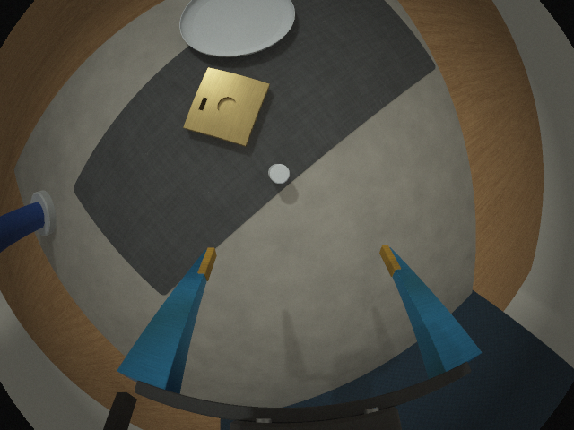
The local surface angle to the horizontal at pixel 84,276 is 0°.
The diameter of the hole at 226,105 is 24 mm.
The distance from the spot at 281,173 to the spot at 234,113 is 94 mm.
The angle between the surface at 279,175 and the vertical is 90°.
